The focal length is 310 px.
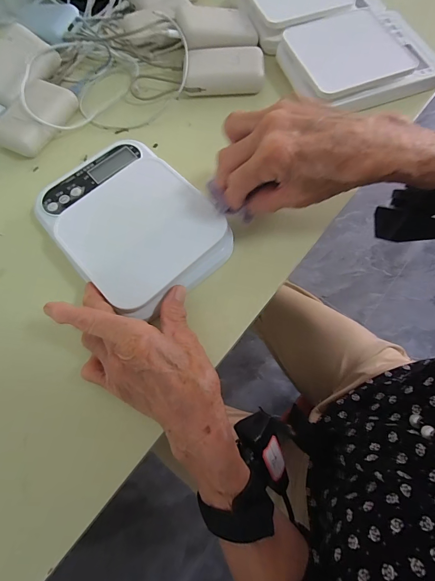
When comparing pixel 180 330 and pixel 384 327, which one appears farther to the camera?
pixel 384 327

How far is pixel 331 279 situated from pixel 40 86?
37.92 inches

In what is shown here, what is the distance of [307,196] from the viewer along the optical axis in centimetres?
25.2

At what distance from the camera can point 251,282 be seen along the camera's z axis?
12.71 inches

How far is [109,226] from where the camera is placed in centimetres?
30.2

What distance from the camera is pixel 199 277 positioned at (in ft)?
1.00

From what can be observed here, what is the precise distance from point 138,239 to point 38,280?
0.399ft

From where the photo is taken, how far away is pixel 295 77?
389 millimetres

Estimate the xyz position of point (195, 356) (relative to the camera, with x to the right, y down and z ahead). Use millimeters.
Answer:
(-17, 52, 249)

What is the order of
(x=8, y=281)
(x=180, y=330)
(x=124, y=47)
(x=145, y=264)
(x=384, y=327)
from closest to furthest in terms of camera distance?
1. (x=180, y=330)
2. (x=145, y=264)
3. (x=8, y=281)
4. (x=124, y=47)
5. (x=384, y=327)

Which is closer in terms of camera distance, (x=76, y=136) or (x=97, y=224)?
(x=97, y=224)

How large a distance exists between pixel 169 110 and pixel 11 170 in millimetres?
208

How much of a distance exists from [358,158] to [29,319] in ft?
1.09

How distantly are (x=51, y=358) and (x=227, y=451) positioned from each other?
191 millimetres

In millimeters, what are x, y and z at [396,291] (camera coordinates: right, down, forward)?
(609, 4, 1064)

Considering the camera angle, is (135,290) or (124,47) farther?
(124,47)

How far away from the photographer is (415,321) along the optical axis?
103.9 centimetres

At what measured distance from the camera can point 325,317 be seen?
0.57 metres

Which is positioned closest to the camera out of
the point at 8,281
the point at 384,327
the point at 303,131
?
the point at 303,131

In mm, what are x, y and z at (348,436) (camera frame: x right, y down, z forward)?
(125, 139, 298)

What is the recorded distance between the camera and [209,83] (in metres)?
0.39

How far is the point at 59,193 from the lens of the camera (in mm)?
339

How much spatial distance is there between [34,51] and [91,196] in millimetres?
252
